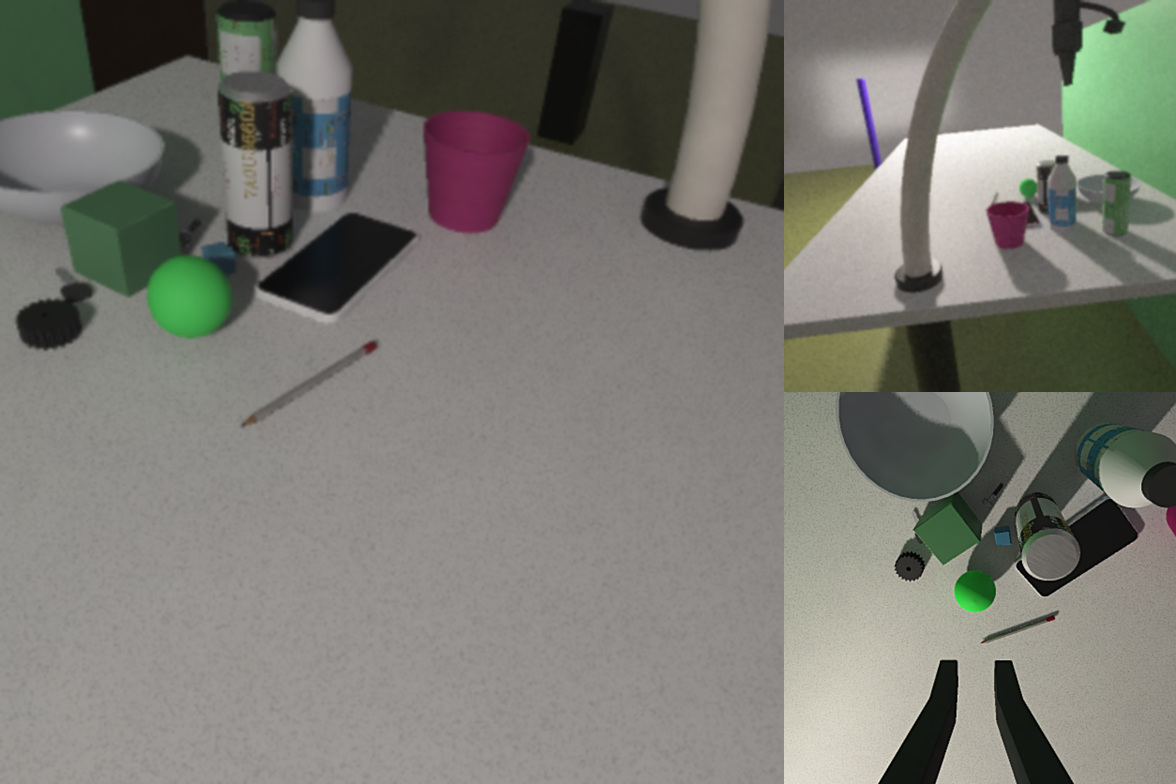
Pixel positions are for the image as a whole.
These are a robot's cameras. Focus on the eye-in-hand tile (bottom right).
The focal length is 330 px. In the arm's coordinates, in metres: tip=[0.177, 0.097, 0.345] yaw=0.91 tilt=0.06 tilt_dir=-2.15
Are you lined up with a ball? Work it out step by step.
Ball: pixel (974, 591)
Where the gripper would land: (990, 486)
Gap right in the picture ≈ -0.017 m
Gap up in the picture ≈ -0.120 m
Picture right, in the arm's axes = (cos(yaw), sin(yaw)) = (cos(0.91), sin(0.91)) = (0.614, 0.790)
Picture up, in the arm's axes = (-sin(yaw), cos(yaw)) = (-0.790, 0.614)
Move = gap right * picture right + gap up * picture up = -0.017 * (0.614, 0.790) + (-0.120) * (-0.790, 0.614) = (0.084, -0.087) m
New position = tip + move = (0.177, 0.097) + (0.084, -0.087) = (0.261, 0.010) m
Length of the move = sqrt(0.084^2 + (-0.087)^2) = 0.121 m
Lined up (within 0.02 m)? 0.121 >= 0.02, so no
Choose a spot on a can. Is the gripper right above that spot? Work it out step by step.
Can: pixel (1045, 538)
Where the gripper would land: (990, 486)
Gap right in the picture ≈ 0.051 m
Gap up in the picture ≈ -0.014 m
Picture right, in the arm's axes = (cos(yaw), sin(yaw)) = (cos(0.91), sin(0.91)) = (0.614, 0.790)
Picture up, in the arm's axes = (-sin(yaw), cos(yaw)) = (-0.790, 0.614)
Move = gap right * picture right + gap up * picture up = 0.051 * (0.614, 0.790) + (-0.014) * (-0.790, 0.614) = (0.042, 0.032) m
New position = tip + move = (0.177, 0.097) + (0.042, 0.032) = (0.219, 0.129) m
Length of the move = sqrt(0.042^2 + 0.032^2) = 0.053 m
Lined up (within 0.02 m)? 0.053 >= 0.02, so no
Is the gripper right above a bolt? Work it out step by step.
Bolt: pixel (992, 496)
Where the gripper would land: (990, 486)
Gap right in the picture ≈ 0.002 m
Gap up in the picture ≈ -0.010 m
Picture right, in the arm's axes = (cos(yaw), sin(yaw)) = (cos(0.91), sin(0.91)) = (0.614, 0.790)
Picture up, in the arm's axes = (-sin(yaw), cos(yaw)) = (-0.790, 0.614)
Move = gap right * picture right + gap up * picture up = 0.002 * (0.614, 0.790) + (-0.010) * (-0.790, 0.614) = (0.009, -0.005) m
New position = tip + move = (0.177, 0.097) + (0.009, -0.005) = (0.186, 0.092) m
Length of the move = sqrt(0.009^2 + (-0.005)^2) = 0.010 m
Lined up (within 0.02 m)? 0.010 < 0.02, so yes
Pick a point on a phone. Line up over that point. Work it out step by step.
Phone: pixel (1095, 540)
Where the gripper would land: (990, 486)
Gap right in the picture ≈ 0.134 m
Gap up in the picture ≈ -0.067 m
Picture right, in the arm's axes = (cos(yaw), sin(yaw)) = (cos(0.91), sin(0.91)) = (0.614, 0.790)
Picture up, in the arm's axes = (-sin(yaw), cos(yaw)) = (-0.790, 0.614)
Move = gap right * picture right + gap up * picture up = 0.134 * (0.614, 0.790) + (-0.067) * (-0.790, 0.614) = (0.135, 0.065) m
New position = tip + move = (0.177, 0.097) + (0.135, 0.065) = (0.312, 0.162) m
Length of the move = sqrt(0.135^2 + 0.065^2) = 0.150 m
Lined up before the move (within 0.02 m)? 0.150 >= 0.02, so no
